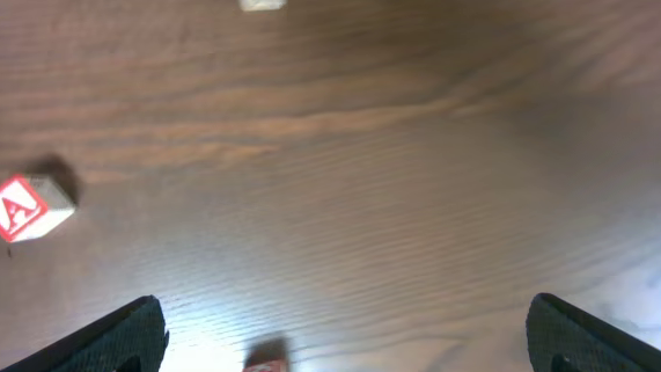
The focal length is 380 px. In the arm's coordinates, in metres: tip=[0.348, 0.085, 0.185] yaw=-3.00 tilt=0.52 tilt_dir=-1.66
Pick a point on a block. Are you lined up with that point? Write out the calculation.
Block: at (28, 205)
Where the gripper would land: (308, 251)
Offset right in the picture ≈ -0.175 m
Offset up in the picture ≈ 0.031 m
Picture right, in the arm's axes = (cos(yaw), sin(yaw)) = (cos(-3.00), sin(-3.00)) = (-0.990, -0.141)
Picture up, in the arm's axes = (-sin(yaw), cos(yaw)) = (0.141, -0.990)
Move = offset right * picture right + offset up * picture up = -0.175 * (-0.990, -0.141) + 0.031 * (0.141, -0.990) = (0.178, -0.006) m
New position = tip + move = (0.348, 0.085) + (0.178, -0.006) = (0.526, 0.079) m
Length of the move = sqrt(0.178^2 + (-0.006)^2) = 0.178 m
Lined up (within 0.02 m)? 0.178 >= 0.02, so no
